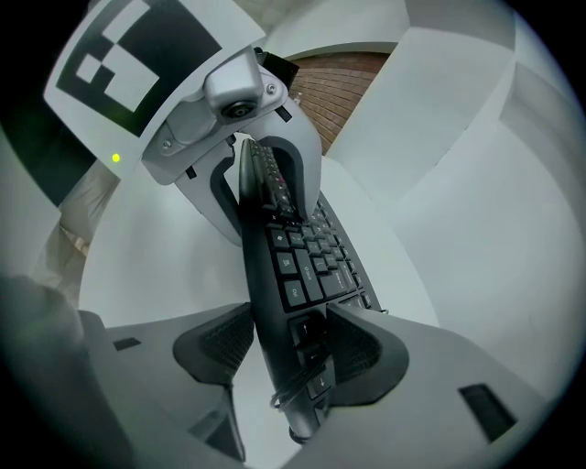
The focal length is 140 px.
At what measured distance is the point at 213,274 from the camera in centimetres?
12.9

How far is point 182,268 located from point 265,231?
0.10 meters

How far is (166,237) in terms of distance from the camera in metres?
0.13

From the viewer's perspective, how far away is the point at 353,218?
0.29 m

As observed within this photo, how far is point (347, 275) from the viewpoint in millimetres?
140

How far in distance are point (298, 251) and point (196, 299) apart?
10.8 centimetres

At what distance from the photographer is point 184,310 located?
0.325ft

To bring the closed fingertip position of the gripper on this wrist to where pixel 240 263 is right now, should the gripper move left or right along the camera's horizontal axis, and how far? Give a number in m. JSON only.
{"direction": "left", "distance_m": 0.048}

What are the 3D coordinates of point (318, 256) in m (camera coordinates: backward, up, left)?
(-0.138, -0.024, -0.029)

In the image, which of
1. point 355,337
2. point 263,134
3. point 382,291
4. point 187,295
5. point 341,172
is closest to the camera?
point 355,337

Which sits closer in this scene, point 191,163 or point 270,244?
point 191,163

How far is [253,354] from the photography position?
9.9cm

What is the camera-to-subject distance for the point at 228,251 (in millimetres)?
149

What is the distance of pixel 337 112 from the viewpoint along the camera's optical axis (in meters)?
0.74

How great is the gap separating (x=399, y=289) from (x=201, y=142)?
1.150ft

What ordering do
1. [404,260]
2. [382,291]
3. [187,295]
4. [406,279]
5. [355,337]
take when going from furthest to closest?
[404,260] → [406,279] → [382,291] → [187,295] → [355,337]

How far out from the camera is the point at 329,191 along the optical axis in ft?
1.05

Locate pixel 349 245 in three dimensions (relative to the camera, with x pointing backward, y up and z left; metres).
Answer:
(-0.177, -0.015, -0.080)

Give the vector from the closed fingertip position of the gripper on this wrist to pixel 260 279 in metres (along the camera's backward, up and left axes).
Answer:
(0.008, 0.019, 0.015)

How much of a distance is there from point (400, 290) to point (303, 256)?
23.9cm

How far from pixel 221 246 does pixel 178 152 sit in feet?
0.34

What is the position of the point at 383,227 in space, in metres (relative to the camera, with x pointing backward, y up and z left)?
(-0.328, 0.016, -0.248)

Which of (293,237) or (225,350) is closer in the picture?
(225,350)

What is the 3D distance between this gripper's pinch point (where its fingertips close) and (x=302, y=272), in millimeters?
28

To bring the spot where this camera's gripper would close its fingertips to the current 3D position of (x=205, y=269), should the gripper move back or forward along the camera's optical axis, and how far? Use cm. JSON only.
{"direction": "forward", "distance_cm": 2.1}

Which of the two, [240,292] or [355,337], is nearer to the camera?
[355,337]

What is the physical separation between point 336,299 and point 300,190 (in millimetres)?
104
